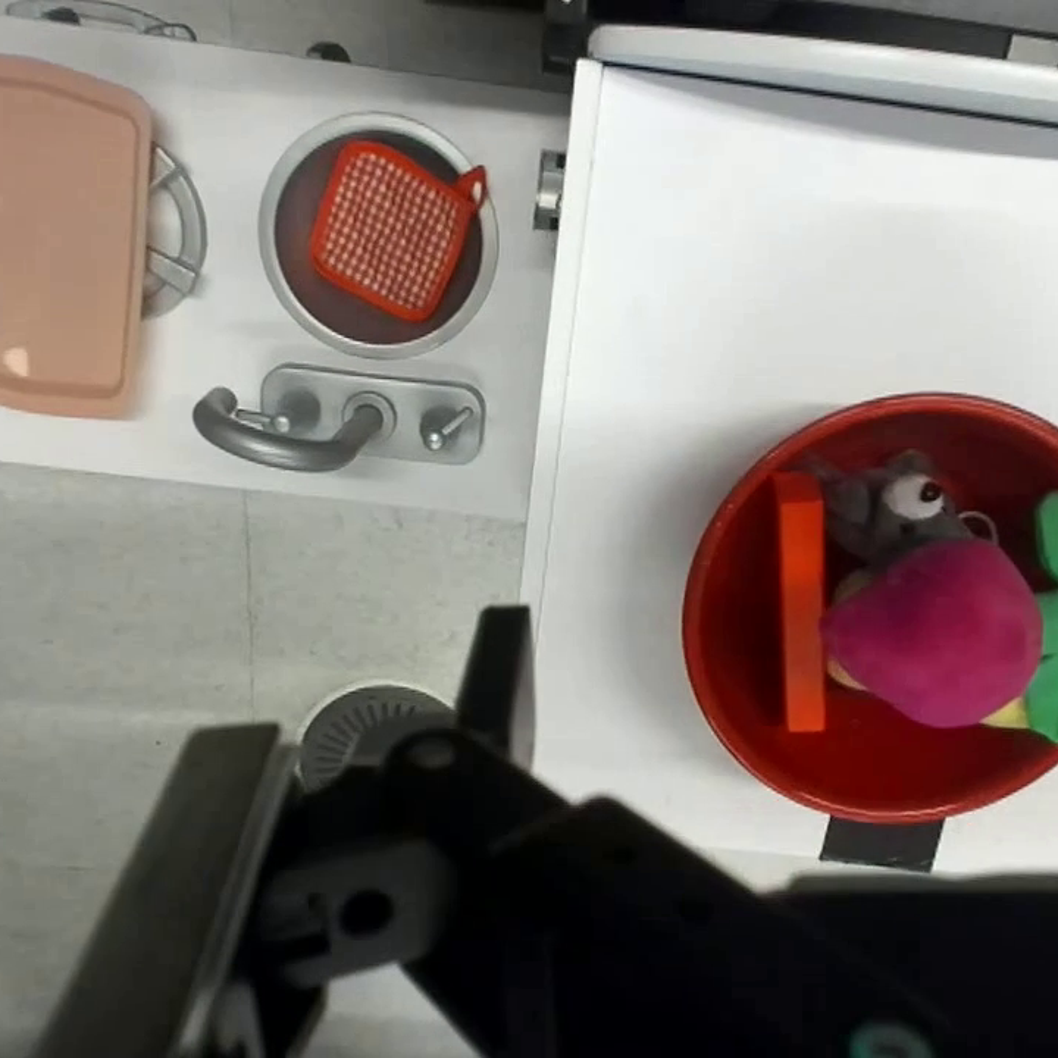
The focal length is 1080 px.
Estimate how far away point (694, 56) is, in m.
0.340
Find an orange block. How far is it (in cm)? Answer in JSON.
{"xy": [804, 606], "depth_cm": 36.9}
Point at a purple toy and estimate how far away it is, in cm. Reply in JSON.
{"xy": [939, 631], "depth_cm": 32.9}
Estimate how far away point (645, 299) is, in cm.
38.9
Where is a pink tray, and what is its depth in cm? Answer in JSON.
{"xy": [28, 234], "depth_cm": 72.3}
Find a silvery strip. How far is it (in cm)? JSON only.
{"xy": [235, 880], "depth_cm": 9.4}
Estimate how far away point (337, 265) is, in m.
0.791
